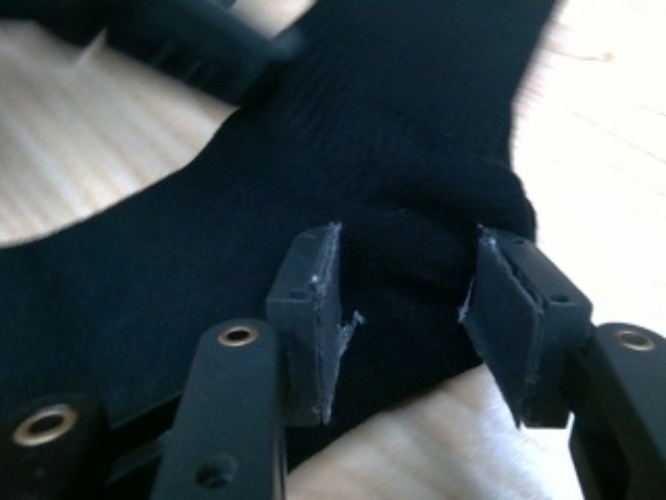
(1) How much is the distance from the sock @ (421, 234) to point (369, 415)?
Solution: Approx. 4.1 cm.
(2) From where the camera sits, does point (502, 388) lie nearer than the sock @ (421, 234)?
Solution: Yes.
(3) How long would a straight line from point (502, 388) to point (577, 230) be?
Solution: Approx. 6.5 cm.
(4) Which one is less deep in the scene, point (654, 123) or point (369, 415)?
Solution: Point (369, 415).
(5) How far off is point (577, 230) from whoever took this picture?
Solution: Approx. 12.0 cm.
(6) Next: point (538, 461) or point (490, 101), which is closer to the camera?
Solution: Point (538, 461).
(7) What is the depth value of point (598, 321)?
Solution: Approx. 10.6 cm.
